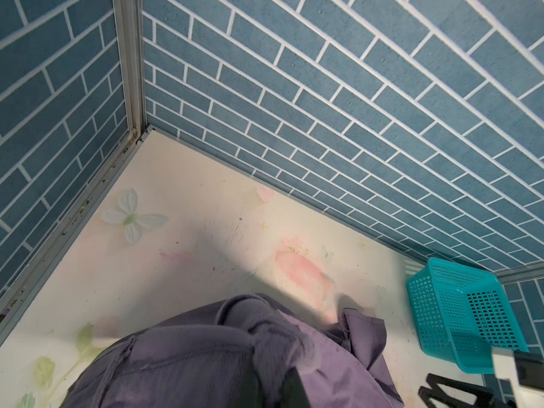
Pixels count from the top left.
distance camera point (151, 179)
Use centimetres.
Close to 51.4 cm.

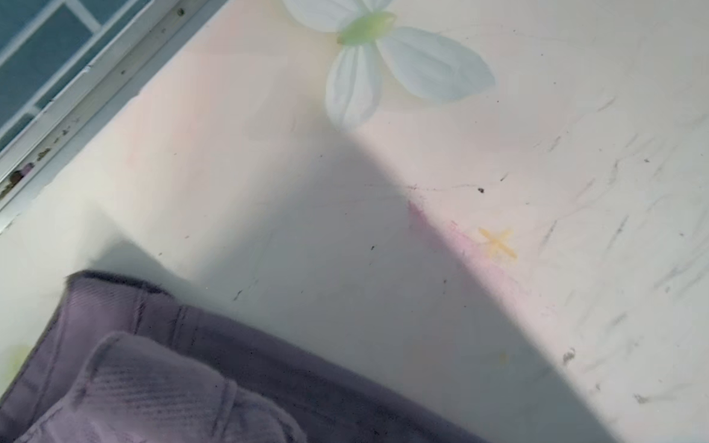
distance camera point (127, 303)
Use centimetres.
Close to 18.2 cm.

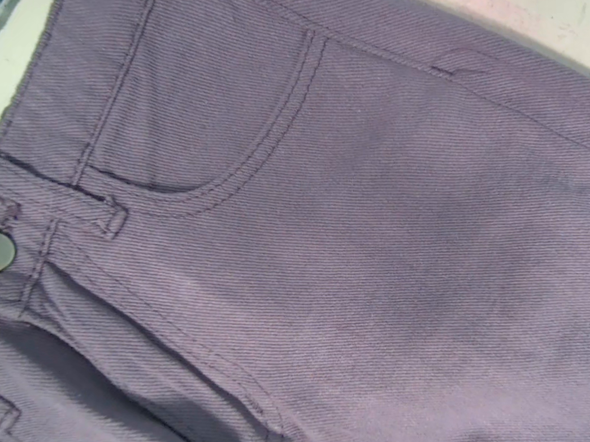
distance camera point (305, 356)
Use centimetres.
Close to 17.2 cm.

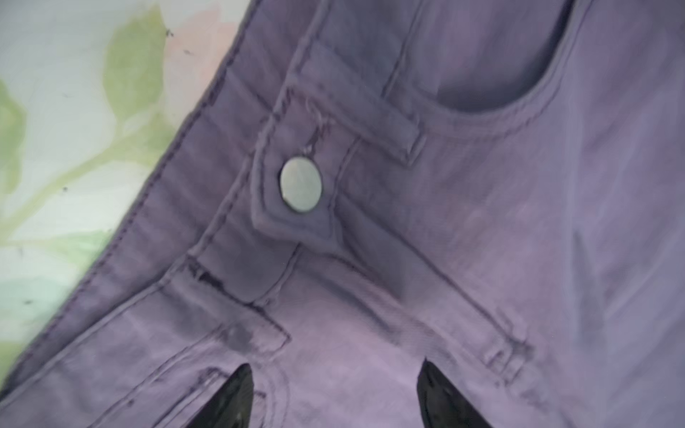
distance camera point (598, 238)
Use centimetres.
Close to 14.6 cm.

